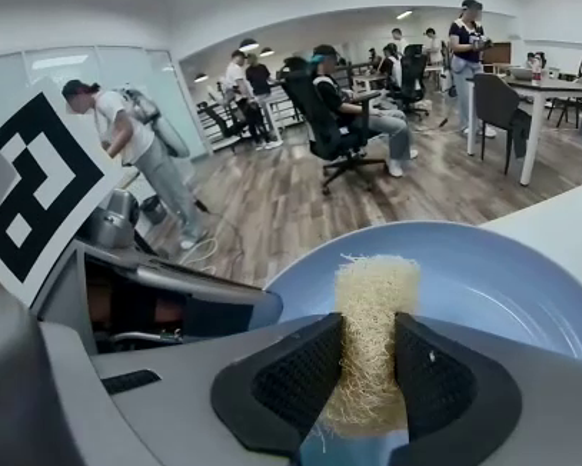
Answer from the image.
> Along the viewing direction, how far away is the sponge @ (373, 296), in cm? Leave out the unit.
10.0
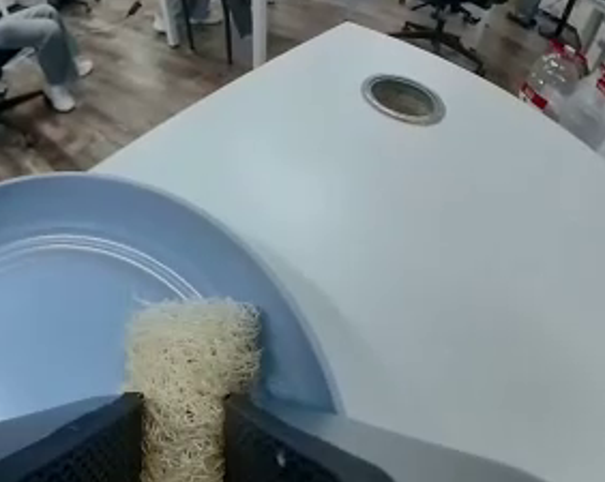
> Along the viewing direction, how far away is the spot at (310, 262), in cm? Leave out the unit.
16.2
